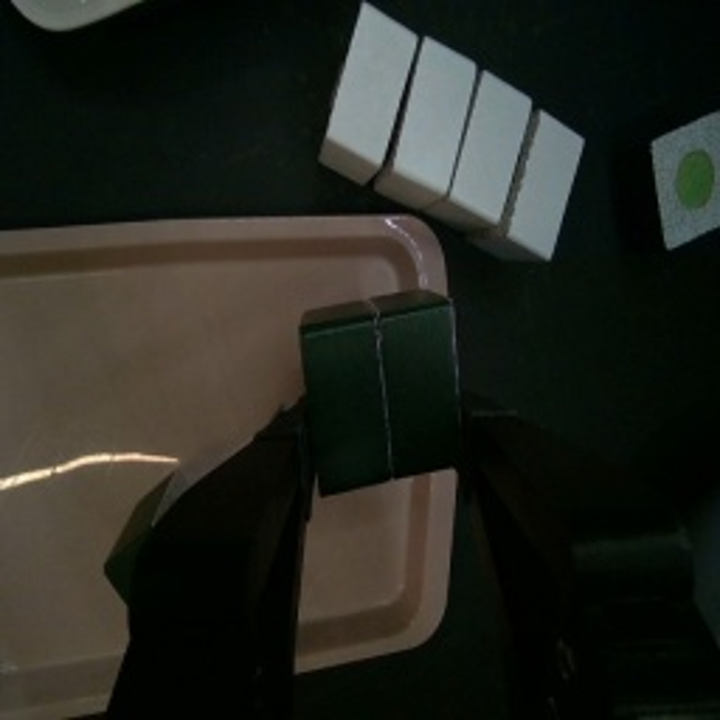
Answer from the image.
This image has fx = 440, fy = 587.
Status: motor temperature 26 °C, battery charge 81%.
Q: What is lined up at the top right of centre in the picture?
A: A row of four white blocks
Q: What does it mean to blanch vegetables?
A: Boil them briefly, then chill in ice water
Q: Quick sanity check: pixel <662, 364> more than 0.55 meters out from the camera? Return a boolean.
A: false
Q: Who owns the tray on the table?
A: I can't tell from the photo who owns it.
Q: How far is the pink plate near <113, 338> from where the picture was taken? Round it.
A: about 0.19 meters
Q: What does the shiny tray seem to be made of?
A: Probably plastic
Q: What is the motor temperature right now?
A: The motor temperature is 26 °C.
